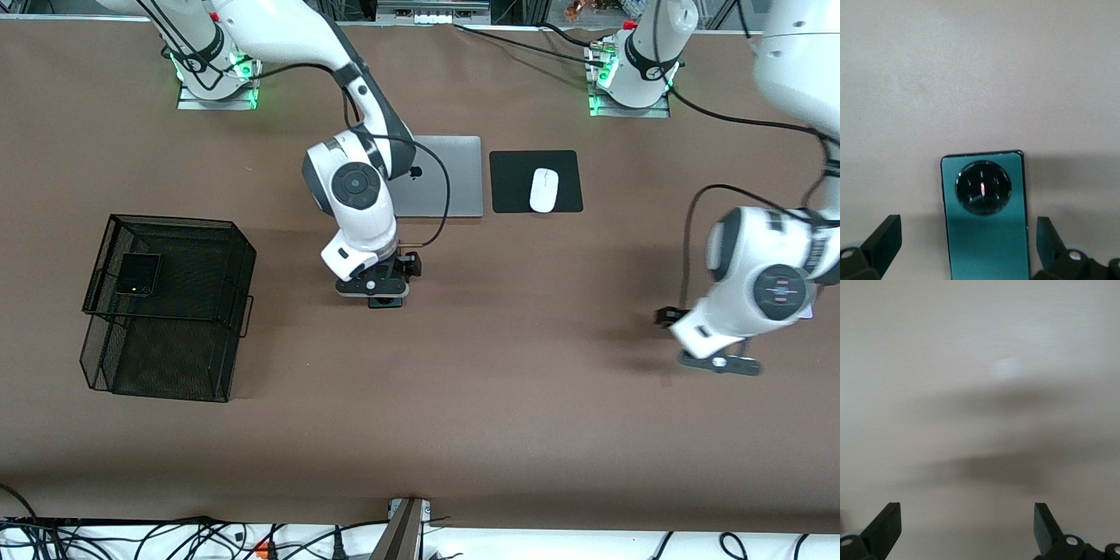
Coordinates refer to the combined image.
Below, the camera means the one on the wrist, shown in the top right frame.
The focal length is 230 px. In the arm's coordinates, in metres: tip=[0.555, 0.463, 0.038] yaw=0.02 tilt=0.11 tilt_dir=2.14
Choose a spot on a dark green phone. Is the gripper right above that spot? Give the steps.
Dark green phone: at (984, 231)
Spot straight below the gripper: (975, 207)
Offset right in the image ~ 0.008 m
Offset up in the image ~ -0.023 m
Image right, in the arm's axes = (cos(yaw), sin(yaw)) = (cos(0.02), sin(0.02)) = (1.000, 0.020)
Image up, in the arm's axes = (-sin(yaw), cos(yaw)) = (-0.020, 1.000)
Move = offset right * image right + offset up * image up = 0.008 * (1.000, 0.020) + (-0.023) * (-0.020, 1.000) = (0.008, -0.023) m
Goal = tip + move = (0.555, 0.463) + (0.008, -0.023) = (0.563, 0.440) m
Length of the move = sqrt(0.008**2 + (-0.023)**2) = 0.024 m
Lined up (within 0.02 m)? 0.024 >= 0.02, so no
